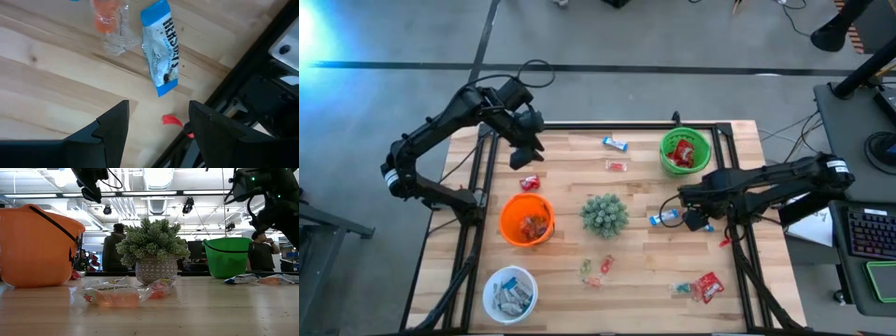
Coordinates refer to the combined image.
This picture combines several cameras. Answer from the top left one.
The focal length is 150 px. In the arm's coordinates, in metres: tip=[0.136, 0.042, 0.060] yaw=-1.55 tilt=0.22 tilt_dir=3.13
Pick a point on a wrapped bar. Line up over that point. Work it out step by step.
Wrapped bar: pixel (160, 46)
Spot straight below the gripper: (159, 72)
Offset right in the image ≈ 0.001 m
Offset up in the image ≈ 0.026 m
Image right, in the arm's axes = (cos(yaw), sin(yaw)) = (cos(-1.55), sin(-1.55)) = (0.021, -1.000)
Image up, in the arm's axes = (-sin(yaw), cos(yaw)) = (1.000, 0.021)
Move = offset right · image right + offset up · image up = 0.001 · (0.021, -1.000) + 0.026 · (1.000, 0.021) = (0.026, 0.000) m
Goal = tip + move = (0.136, 0.042) + (0.026, 0.000) = (0.162, 0.042) m
Length of the move = √(0.026² + 0.000²) = 0.026 m
Lined up already (within 0.02 m)? 0.026 ≥ 0.02, so no
